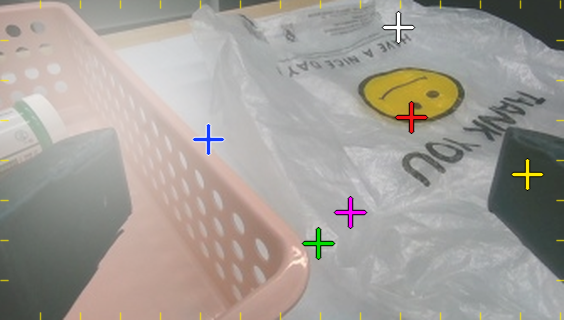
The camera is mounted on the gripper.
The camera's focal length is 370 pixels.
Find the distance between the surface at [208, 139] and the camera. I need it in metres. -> 0.287
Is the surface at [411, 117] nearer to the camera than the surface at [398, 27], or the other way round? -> surface at [411, 117]
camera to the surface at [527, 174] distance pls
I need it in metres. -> 0.070
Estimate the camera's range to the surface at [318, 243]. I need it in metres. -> 0.214
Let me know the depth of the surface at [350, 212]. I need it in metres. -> 0.235
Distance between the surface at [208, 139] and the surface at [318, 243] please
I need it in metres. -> 0.126
